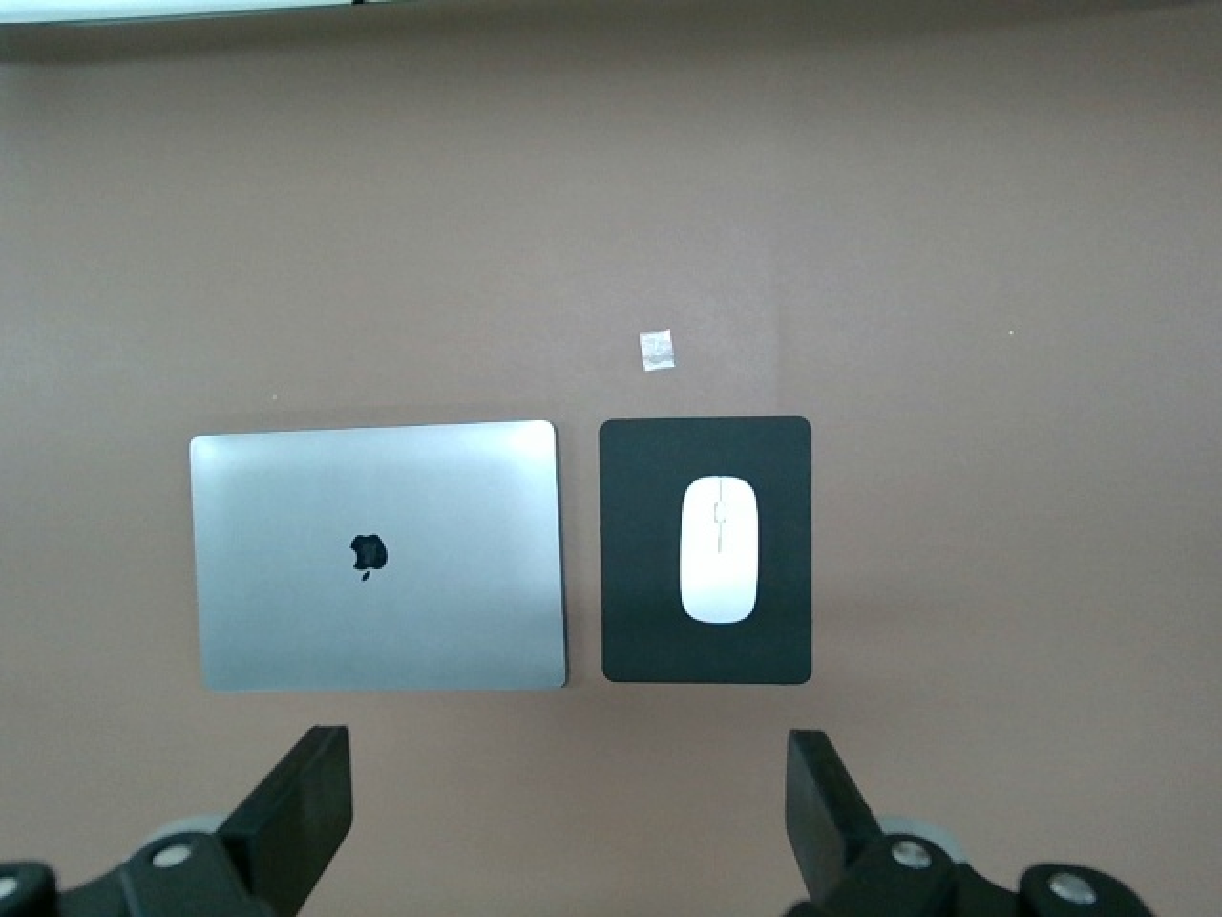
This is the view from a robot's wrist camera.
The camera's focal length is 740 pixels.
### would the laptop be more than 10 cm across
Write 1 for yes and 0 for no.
1

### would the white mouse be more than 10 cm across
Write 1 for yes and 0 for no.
0

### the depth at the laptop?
59.0 cm.

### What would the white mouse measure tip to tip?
11.5 cm.

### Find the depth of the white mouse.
57.4 cm.

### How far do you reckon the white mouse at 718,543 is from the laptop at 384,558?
26.5 cm.

